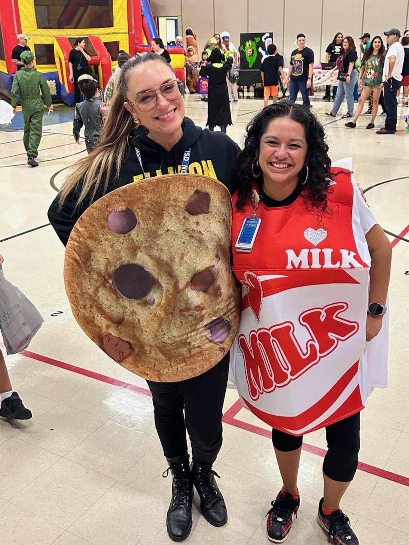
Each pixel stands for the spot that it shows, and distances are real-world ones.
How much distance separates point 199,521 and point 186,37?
58.3ft

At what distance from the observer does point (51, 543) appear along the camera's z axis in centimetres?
186

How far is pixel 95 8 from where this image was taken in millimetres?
14203

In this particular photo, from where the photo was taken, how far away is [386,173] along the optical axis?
6809 millimetres

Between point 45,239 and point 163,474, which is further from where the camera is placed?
point 45,239

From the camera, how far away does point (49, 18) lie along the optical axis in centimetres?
1373

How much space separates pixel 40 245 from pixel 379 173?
175 inches

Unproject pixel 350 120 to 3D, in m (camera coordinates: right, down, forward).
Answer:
(3.03, -3.16, 10.84)

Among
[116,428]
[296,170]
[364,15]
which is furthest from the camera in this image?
[364,15]

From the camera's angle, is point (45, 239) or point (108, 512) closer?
point (108, 512)

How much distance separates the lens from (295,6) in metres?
17.7

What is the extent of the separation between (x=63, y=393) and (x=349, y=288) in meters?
1.77

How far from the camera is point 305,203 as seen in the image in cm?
156

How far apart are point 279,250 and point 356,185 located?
1.09 feet

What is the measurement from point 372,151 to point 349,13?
11.4m

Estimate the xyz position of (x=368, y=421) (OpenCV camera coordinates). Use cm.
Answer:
(77, 70, 245)

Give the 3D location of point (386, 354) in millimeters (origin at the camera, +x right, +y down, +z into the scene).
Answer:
(618, 278, 1765)

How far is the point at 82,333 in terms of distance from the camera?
3355 mm

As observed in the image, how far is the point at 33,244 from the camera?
480 cm

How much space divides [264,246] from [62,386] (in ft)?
5.60

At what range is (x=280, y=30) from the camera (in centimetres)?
1817

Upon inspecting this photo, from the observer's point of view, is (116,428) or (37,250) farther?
(37,250)

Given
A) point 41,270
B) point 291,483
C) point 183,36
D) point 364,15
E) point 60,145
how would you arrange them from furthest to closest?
point 183,36, point 364,15, point 60,145, point 41,270, point 291,483
